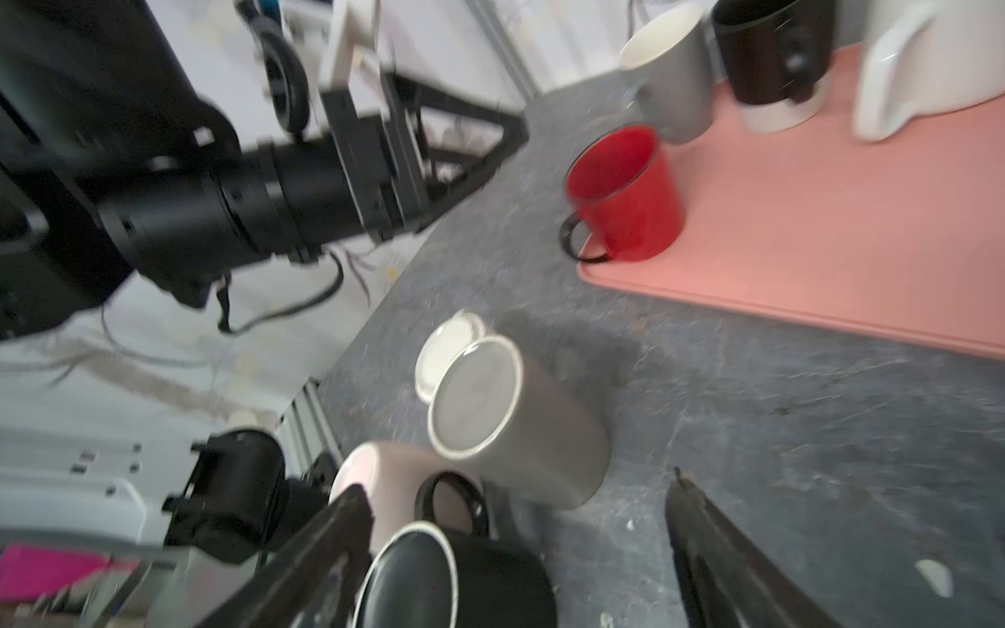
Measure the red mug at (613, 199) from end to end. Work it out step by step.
Real span ≈ 11.3 cm
Endpoints: (596, 141), (631, 260)
Span in pixels = sqrt((631 - 596)^2 + (260 - 141)^2) = 124 px
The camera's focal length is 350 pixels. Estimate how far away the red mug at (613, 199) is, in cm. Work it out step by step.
Depth = focal length * real span / span in pixels = 350 * 11.3 / 124 = 31.9 cm
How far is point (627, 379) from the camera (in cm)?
29.0
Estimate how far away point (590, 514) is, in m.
0.25
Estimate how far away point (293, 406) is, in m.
0.63
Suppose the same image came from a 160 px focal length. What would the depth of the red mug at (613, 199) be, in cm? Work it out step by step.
Depth = focal length * real span / span in pixels = 160 * 11.3 / 124 = 14.6 cm
